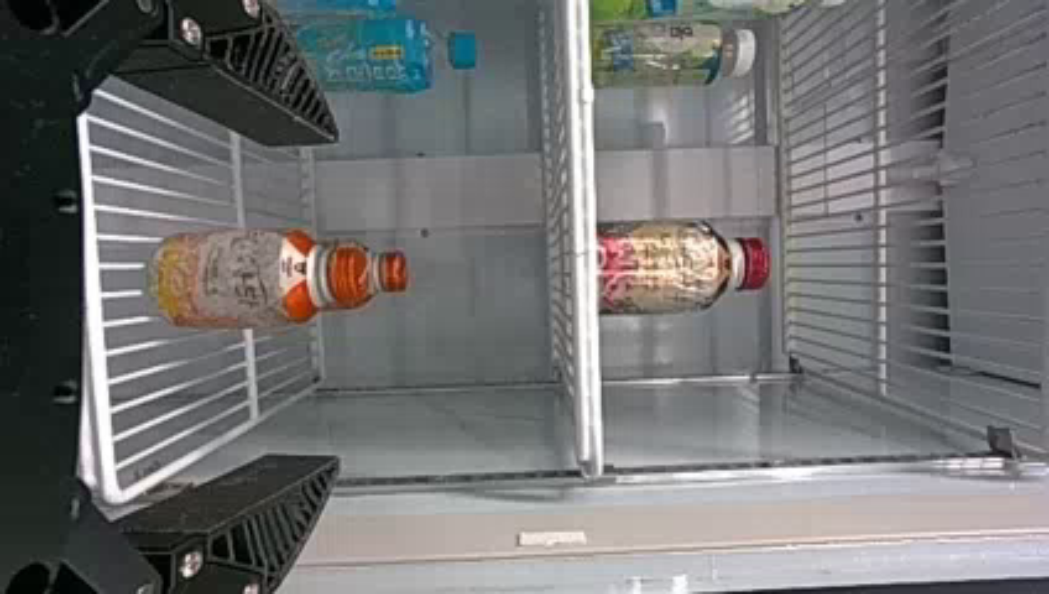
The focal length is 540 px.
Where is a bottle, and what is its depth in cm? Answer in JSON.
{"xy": [233, 278], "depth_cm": 34.2}
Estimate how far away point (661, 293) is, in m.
0.363
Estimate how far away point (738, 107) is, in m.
0.656
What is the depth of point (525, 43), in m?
0.648
